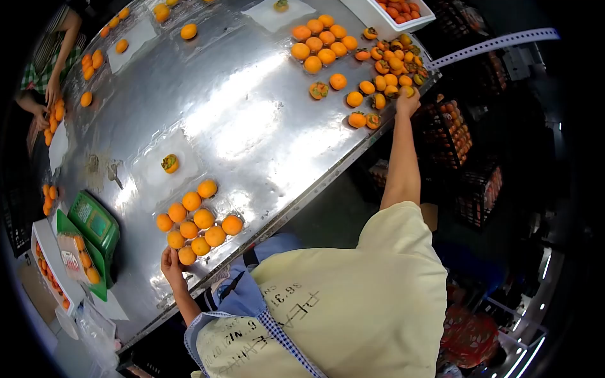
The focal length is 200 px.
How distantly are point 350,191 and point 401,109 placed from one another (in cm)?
104.1

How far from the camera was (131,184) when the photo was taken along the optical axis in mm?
399

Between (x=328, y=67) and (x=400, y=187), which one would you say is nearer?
(x=400, y=187)

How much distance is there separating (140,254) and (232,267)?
337 millimetres

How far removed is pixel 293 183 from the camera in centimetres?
50.1

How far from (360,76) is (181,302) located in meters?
0.796

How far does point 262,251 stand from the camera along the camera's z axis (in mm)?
431

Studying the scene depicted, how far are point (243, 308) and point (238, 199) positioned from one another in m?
0.303

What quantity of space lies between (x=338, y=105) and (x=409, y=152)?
243 millimetres

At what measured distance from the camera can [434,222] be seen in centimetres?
135.5

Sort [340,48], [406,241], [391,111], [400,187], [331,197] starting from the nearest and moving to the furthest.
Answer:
[406,241] → [400,187] → [340,48] → [391,111] → [331,197]

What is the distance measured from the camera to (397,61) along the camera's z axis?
0.467 metres

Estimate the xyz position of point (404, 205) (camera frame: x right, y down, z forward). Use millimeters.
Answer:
(163, 27, 283)

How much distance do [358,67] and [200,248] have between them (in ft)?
2.244

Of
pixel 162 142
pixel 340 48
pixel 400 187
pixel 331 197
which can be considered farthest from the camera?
pixel 331 197

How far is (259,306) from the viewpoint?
21.4 cm

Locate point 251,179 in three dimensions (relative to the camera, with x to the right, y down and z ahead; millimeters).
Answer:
(-129, -23, 483)

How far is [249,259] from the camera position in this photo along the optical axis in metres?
0.406

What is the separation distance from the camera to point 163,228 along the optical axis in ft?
1.317

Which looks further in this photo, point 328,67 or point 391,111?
point 391,111

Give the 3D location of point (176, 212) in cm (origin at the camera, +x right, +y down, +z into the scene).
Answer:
(-31.4, 5.9, 41.6)

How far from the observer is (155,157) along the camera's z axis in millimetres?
407

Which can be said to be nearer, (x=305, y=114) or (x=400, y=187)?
(x=400, y=187)
